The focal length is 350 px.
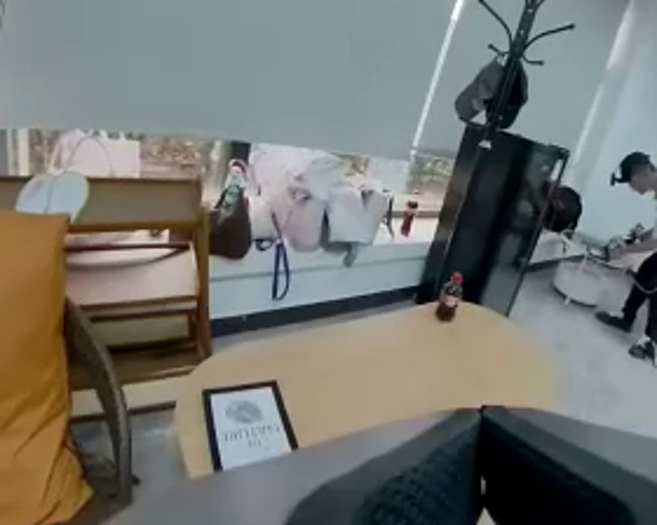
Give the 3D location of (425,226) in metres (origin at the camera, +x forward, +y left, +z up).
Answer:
(1.943, -0.533, 0.202)

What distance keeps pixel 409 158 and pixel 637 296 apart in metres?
1.726

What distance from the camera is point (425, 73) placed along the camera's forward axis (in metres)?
1.545

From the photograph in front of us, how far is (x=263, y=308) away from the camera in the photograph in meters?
1.587

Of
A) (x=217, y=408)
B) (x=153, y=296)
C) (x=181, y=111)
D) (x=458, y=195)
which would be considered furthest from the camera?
(x=458, y=195)

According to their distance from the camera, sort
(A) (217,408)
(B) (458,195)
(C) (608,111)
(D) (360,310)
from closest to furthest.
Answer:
(A) (217,408) → (B) (458,195) → (D) (360,310) → (C) (608,111)

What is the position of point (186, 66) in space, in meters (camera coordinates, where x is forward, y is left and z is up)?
(1.209, 0.540, 0.660)

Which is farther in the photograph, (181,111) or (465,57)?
(465,57)

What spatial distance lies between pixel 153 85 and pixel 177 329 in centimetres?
86.5

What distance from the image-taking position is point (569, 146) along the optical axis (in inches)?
89.54

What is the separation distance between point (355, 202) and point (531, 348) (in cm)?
92.2

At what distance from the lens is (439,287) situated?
1.573 meters

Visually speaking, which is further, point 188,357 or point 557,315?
point 557,315

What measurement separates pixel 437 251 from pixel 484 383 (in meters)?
0.999

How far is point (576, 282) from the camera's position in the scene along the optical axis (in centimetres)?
216.2

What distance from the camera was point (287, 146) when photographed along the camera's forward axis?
60.11 inches

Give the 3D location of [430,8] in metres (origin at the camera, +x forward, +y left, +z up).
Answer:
(1.363, -0.384, 1.178)

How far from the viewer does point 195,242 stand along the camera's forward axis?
1209 mm

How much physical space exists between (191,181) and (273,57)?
1.868ft

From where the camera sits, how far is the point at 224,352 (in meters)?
0.865

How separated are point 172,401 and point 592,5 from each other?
3.223 m

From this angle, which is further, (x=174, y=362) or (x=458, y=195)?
(x=458, y=195)

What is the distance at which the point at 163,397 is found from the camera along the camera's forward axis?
3.934 feet
